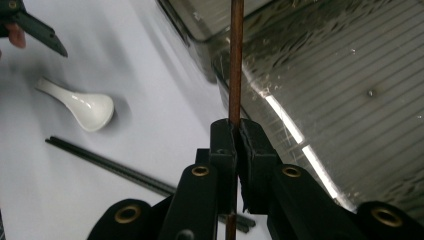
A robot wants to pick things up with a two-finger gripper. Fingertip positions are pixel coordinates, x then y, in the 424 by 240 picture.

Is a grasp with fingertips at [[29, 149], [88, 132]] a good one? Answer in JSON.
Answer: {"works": false, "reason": "finger_hits_object"}

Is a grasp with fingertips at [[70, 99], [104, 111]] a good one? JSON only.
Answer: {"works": false, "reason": "too_narrow"}

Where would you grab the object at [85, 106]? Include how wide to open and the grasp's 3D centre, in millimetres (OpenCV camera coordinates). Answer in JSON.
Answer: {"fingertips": [[63, 116], [86, 86]], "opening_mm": 44, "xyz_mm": [-162, -23, 256]}

